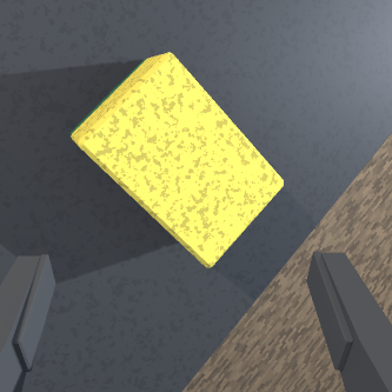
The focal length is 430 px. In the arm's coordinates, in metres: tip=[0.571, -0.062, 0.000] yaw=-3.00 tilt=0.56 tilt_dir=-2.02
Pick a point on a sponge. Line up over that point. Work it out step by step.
Sponge: at (179, 156)
Where the gripper would land: (115, 194)
Error right in the image ≈ 0.022 m
Error up in the image ≈ 0.024 m
Image right, in the arm's axes = (cos(yaw), sin(yaw)) = (cos(-3.00), sin(-3.00)) = (-0.990, -0.141)
Image up, in the arm's axes = (-sin(yaw), cos(yaw)) = (0.141, -0.990)
Move = error right * image right + error up * image up = 0.022 * (-0.990, -0.141) + 0.024 * (0.141, -0.990) = (-0.018, -0.027) m
Target = tip + move = (0.571, -0.062) + (-0.018, -0.027) = (0.553, -0.089) m
Distance to move = sqrt((-0.018)^2 + (-0.027)^2) = 0.032 m
Already lined up (within 0.02 m)? 0.032 >= 0.02, so no
